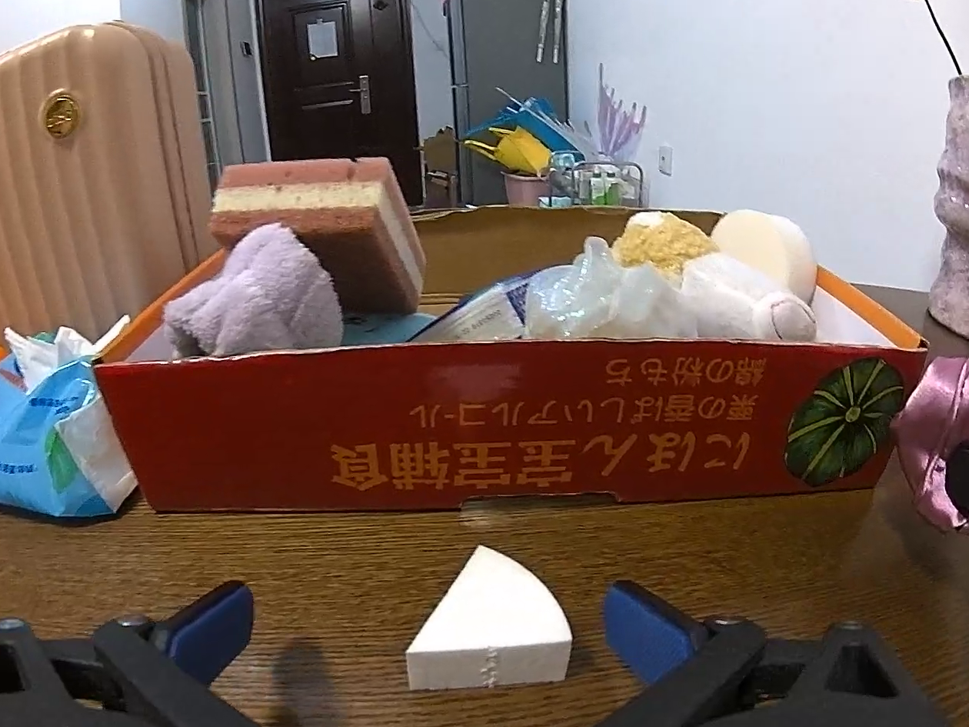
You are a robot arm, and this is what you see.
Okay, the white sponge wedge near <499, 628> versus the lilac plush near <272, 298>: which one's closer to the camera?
the white sponge wedge
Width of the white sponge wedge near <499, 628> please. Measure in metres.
0.037 m
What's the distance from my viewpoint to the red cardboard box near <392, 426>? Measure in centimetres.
18.9 cm
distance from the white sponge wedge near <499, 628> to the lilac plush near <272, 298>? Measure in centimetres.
12.4 cm
